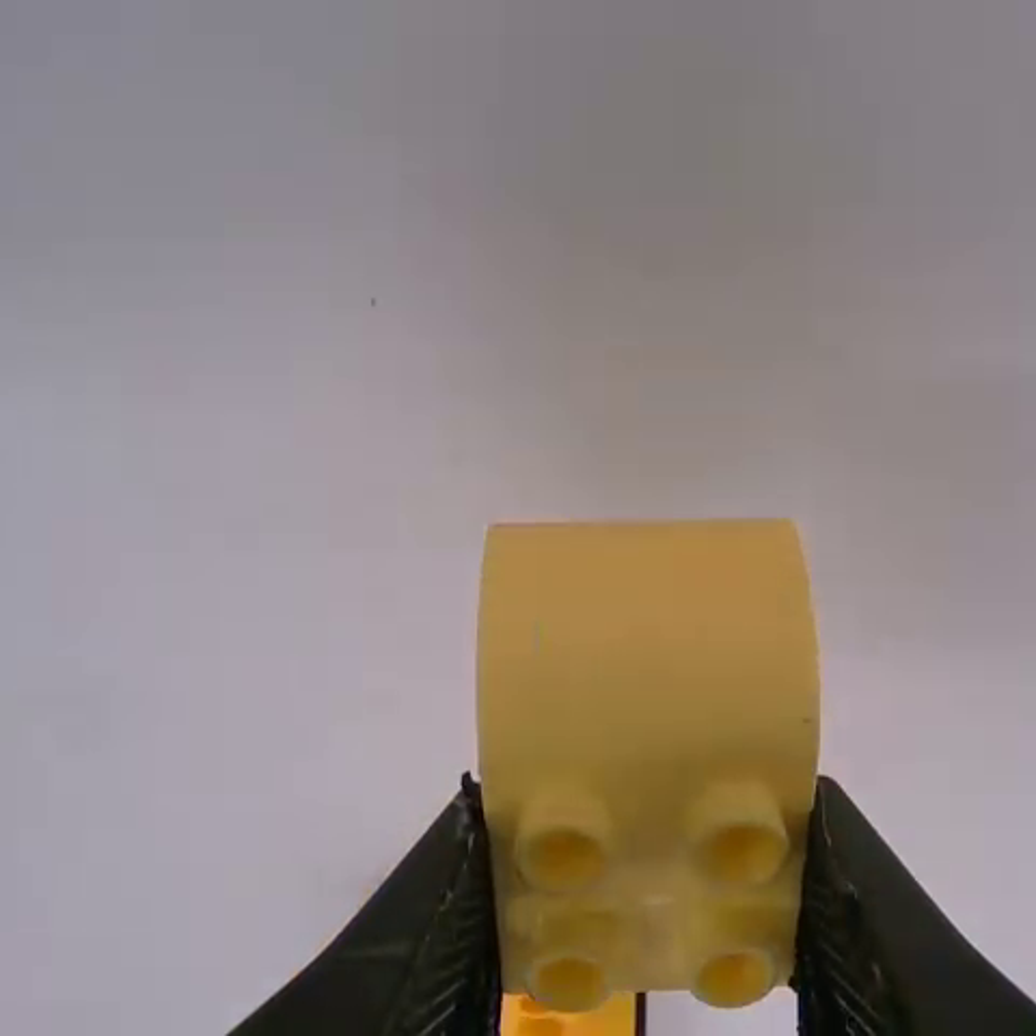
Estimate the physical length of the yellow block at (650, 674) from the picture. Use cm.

About 4.9 centimeters

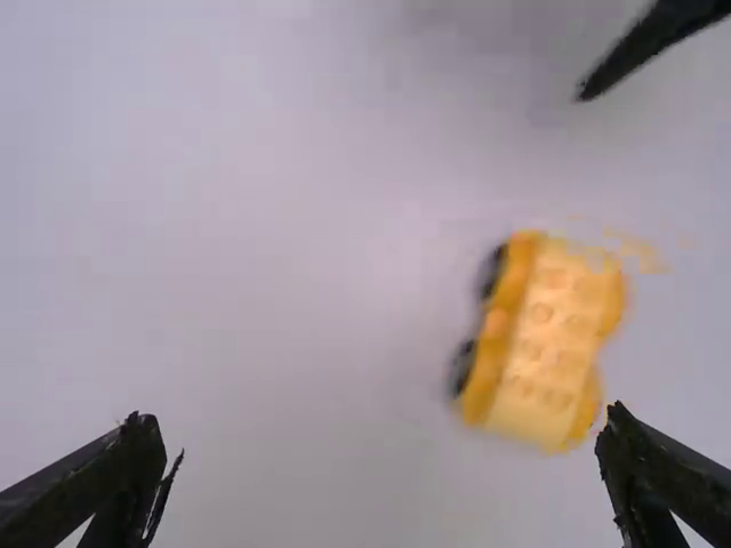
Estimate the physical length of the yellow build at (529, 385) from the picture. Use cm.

About 8.6 centimeters

